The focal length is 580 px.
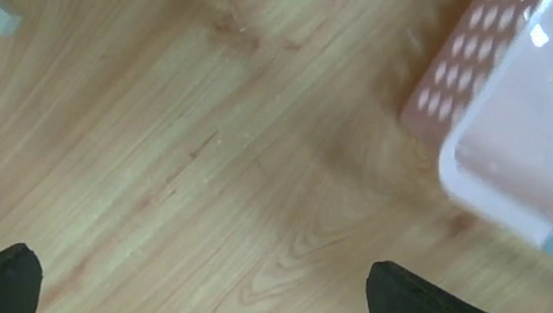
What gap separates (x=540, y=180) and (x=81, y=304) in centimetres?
26.9

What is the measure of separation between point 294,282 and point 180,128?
112 mm

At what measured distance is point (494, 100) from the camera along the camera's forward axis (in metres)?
0.327

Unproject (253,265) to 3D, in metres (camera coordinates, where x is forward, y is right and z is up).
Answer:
(0.332, -0.014, -0.063)

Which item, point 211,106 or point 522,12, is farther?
point 211,106

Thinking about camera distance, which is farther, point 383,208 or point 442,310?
point 383,208

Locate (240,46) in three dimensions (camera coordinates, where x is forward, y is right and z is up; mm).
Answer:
(303, -19, 56)

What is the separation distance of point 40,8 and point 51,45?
0.018 meters

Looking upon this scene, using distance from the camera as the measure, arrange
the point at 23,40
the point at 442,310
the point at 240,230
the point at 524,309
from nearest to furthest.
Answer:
the point at 442,310
the point at 23,40
the point at 240,230
the point at 524,309

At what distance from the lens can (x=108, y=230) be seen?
0.313 metres

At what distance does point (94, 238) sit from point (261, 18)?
0.149 metres

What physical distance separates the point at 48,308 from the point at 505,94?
0.279 meters

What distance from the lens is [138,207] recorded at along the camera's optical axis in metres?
0.314

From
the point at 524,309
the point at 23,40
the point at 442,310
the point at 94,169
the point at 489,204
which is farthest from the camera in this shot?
the point at 524,309

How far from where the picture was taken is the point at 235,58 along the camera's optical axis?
304 millimetres

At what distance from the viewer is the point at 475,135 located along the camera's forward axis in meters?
0.328

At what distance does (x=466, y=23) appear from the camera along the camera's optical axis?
304 millimetres

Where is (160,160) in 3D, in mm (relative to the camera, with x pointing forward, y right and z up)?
(310, -64, -2)

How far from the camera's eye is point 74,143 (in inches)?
11.81

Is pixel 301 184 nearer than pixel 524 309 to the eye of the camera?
Yes

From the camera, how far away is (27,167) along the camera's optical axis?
299mm

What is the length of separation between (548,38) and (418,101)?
0.257 feet

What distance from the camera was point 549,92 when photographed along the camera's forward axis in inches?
13.13
